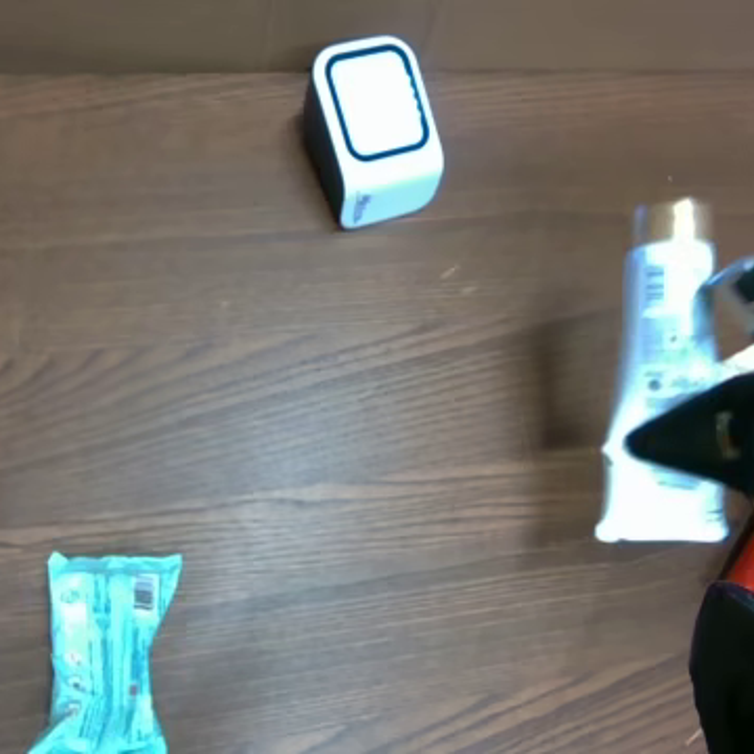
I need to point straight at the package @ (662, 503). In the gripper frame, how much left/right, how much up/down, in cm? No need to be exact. right: 21; down: 19
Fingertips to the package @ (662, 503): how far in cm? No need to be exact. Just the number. 40
